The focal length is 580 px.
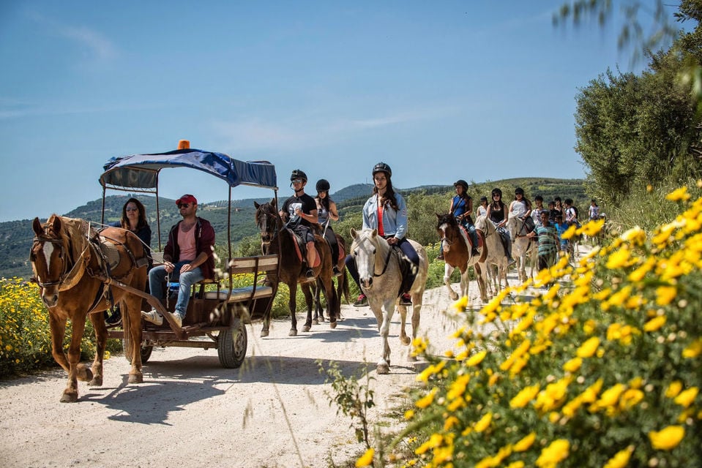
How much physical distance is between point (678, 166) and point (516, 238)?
30.0 ft

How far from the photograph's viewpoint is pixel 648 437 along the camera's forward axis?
1898 mm

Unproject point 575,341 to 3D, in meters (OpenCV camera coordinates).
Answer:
(0.98, 0.47, 2.52)

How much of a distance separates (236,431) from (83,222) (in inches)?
138

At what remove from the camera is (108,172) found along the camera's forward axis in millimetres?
9500

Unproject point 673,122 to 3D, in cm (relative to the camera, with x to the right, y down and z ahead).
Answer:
(1252, -433, 2230)

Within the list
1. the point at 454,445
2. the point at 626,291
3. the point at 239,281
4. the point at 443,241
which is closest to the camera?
the point at 626,291

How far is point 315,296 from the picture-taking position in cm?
1438

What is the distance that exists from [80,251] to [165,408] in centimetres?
218

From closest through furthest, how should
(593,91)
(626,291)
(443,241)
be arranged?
(626,291) < (443,241) < (593,91)

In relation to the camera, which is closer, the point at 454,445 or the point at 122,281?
the point at 454,445

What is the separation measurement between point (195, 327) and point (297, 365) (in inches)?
66.7

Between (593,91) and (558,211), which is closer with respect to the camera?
(558,211)

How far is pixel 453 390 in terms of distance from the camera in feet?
8.08

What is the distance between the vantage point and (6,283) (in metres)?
11.8

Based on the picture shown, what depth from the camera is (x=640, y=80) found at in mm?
23453

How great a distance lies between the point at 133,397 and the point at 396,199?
4.52 metres

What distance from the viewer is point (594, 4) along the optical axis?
2.32 m

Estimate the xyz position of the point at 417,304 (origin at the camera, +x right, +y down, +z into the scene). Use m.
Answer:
(1.01, 1.07, 8.75)

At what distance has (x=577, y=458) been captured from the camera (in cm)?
203

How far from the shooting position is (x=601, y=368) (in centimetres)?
214

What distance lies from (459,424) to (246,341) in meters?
6.92

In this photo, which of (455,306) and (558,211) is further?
(558,211)
